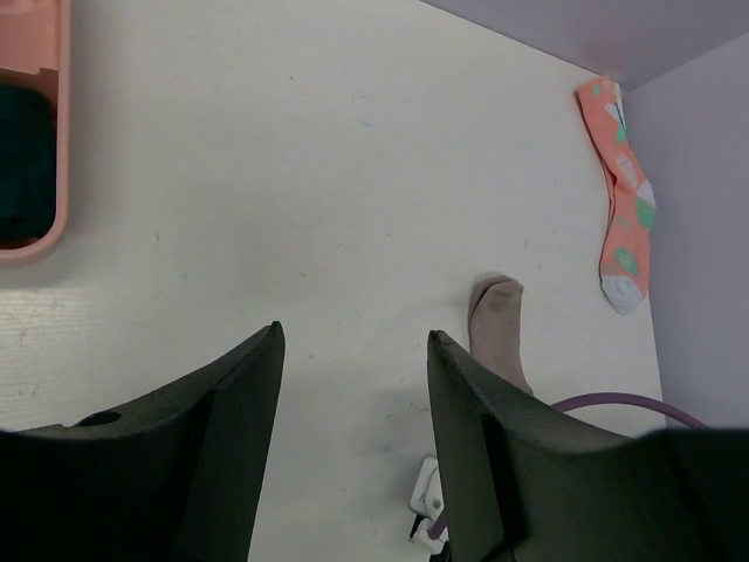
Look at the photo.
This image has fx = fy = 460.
<question>How deep is the taupe sock @ (495, 301) relative to the fingertips, in the gripper's pointing direction? Measure in cm.</question>
<answer>around 24.0 cm</answer>
<question>So is the taupe sock @ (495, 301) left of the fingers, or right of them?</question>
<answer>right</answer>
<question>I need the approach-axis distance from the fingertips to the pink tray @ (35, 26). Measure in cm.</question>
<answer>around 25.1 cm</answer>
<question>Determine the left-right offset of the pink tray @ (35, 26) from the fingertips. Measure in cm.</question>
<answer>left: 22.9 cm</answer>
